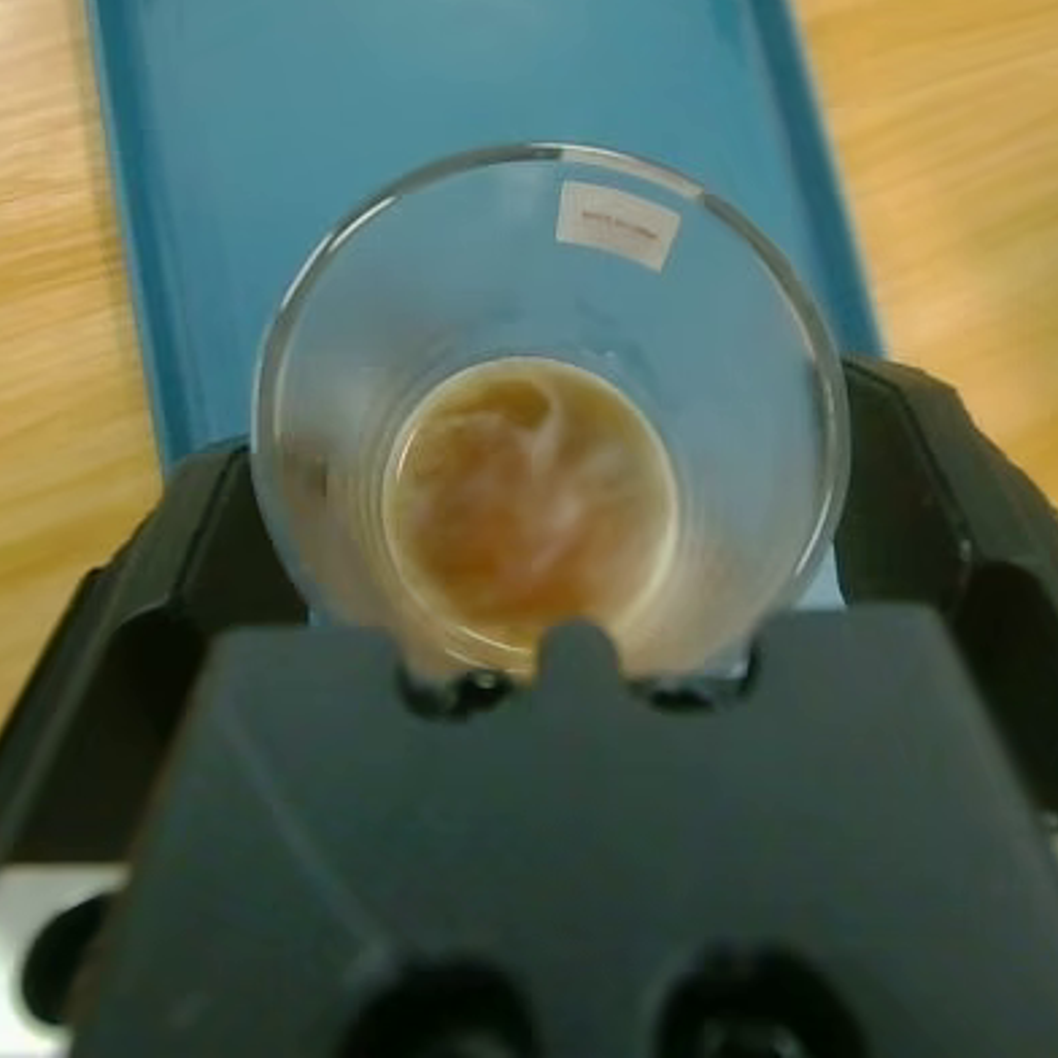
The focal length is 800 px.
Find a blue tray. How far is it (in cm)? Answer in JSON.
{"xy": [330, 12], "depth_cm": 20.0}
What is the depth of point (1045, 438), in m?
0.219
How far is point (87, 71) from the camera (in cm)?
18.8
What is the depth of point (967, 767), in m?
0.048
